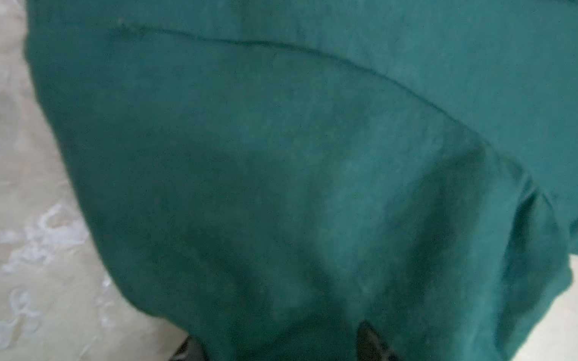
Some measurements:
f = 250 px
What is the direct line distance between the spot at pixel (21, 276) and the spot at pixel (366, 130), in centimetres? Format: JSON
=> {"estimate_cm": 12.5}
depth from camera for the spot at pixel (100, 357)
[centimetres] Format: JSON
=> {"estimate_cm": 8.3}
I'd like the distance from the camera to the spot at pixel (475, 246). [centimetres] Format: JSON
=> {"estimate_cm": 9.9}
From where this photo was taken, how far away is the spot at pixel (328, 147), in centimetres? Format: JSON
=> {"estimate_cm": 9.4}
Of the spot at pixel (553, 208) and the spot at pixel (103, 131), which is a longer way from the camera? Format: JSON
=> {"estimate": "spot at pixel (553, 208)"}
Tell me how far it is between the spot at pixel (100, 357) and the spot at pixel (103, 131). [centimetres] Format: JSON
=> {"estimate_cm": 7.1}
Give the depth of the spot at pixel (21, 276) relative to the camera. [centimetres] Format: JSON
=> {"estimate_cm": 7.8}
How far is the spot at pixel (366, 130) from me, looking through this camera, in centimetres? Format: JSON
=> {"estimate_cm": 9.7}
